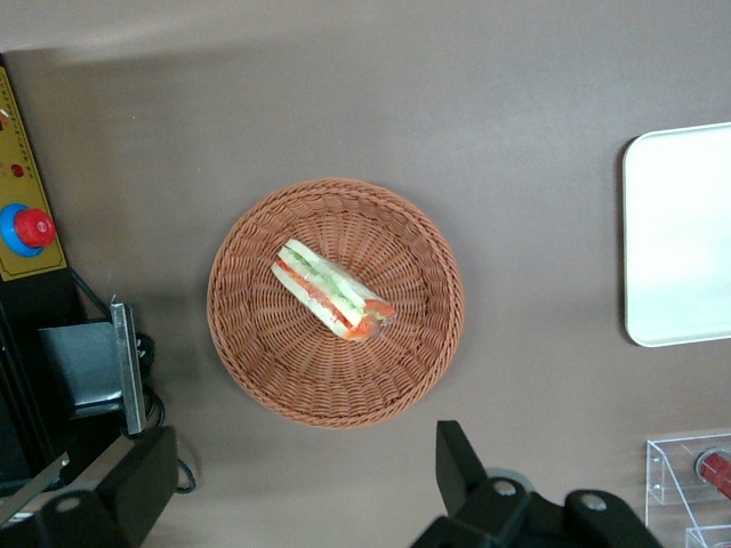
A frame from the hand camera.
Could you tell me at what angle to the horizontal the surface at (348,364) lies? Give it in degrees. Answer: About 4°
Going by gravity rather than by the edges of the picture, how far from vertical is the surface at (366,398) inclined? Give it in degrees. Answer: About 33°
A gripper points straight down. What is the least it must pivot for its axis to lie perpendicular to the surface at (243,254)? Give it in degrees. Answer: About 62°
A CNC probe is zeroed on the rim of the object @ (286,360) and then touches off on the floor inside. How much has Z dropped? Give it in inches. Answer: About 1.9 in
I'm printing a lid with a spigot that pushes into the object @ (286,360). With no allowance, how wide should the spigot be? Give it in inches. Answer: About 10.8 in
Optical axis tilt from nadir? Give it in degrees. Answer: About 10°
